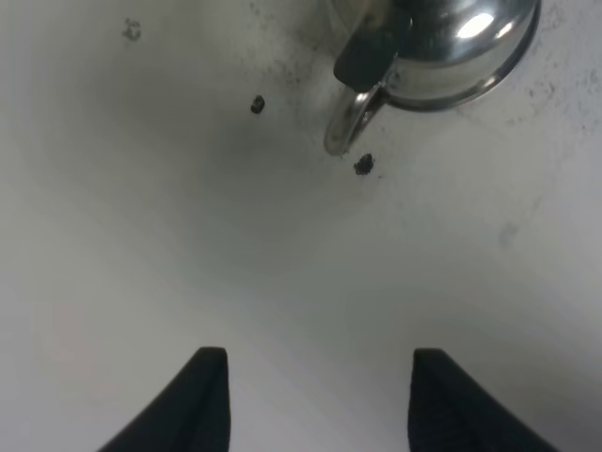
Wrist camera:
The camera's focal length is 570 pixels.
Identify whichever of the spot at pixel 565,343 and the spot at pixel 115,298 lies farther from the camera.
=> spot at pixel 115,298
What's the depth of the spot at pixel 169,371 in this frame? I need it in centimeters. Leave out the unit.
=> 32.6
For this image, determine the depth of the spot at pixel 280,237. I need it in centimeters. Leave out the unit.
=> 30.1
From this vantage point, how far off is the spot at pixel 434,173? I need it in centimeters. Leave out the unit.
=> 28.1
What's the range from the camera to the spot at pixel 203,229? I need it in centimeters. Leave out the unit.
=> 31.0
